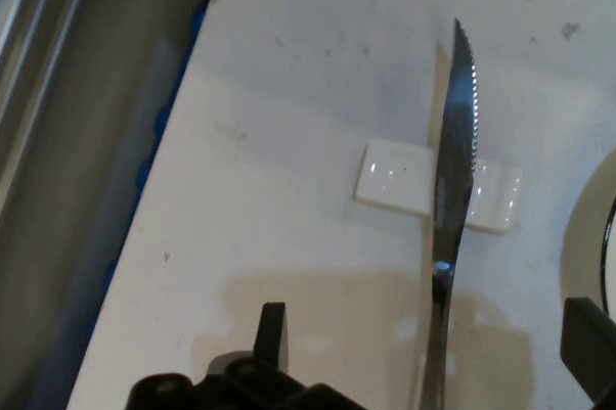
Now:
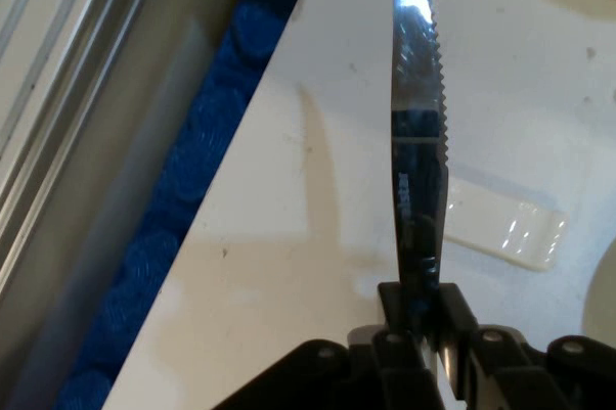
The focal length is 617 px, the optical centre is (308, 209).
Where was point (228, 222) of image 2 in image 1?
[167, 225]
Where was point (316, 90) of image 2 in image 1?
[243, 72]
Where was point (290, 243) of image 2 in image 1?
[233, 240]
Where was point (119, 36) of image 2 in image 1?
[52, 52]
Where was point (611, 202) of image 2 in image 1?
[574, 148]
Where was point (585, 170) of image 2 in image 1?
[540, 116]
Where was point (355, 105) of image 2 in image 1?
[286, 82]
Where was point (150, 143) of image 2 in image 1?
[120, 167]
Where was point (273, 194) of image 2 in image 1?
[211, 189]
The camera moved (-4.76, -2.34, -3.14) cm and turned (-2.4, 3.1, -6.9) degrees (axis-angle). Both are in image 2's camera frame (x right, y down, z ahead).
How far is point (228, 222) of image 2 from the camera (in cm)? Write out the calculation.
Match in image 1: (167, 225)
Lens distortion: small
Without the rotation = (167, 225) rotated by (2.4, -3.1, 6.9) degrees = (132, 180)
Parallax in x = 132 - 228 = -96 px
Pixels from centre = 132 - 308 = -176 px
Depth = (focal length * move right - pixels from centre * move ahead) / parallax = (617 * (-4.76) - (-176) * (-3.14)) / (-96) = (-2936.92 - 552.64) / (-96) = -3489.56 / (-96) = 36.3 cm
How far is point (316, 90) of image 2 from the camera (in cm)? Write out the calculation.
Match in image 1: (243, 72)
Lens distortion: small
Without the rotation = (243, 72) rotated by (2.4, -3.1, 6.9) degrees = (227, 35)
Parallax in x = 227 - 316 = -89 px
Pixels from centre = 227 - 308 = -81 px
Depth = (focal length * move right - pixels from centre * move ahead) / parallax = (617 * (-4.76) - (-81) * (-3.14)) / (-89) = (-2936.92 - 254.34) / (-89) = -3191.26 / (-89) = 35.9 cm
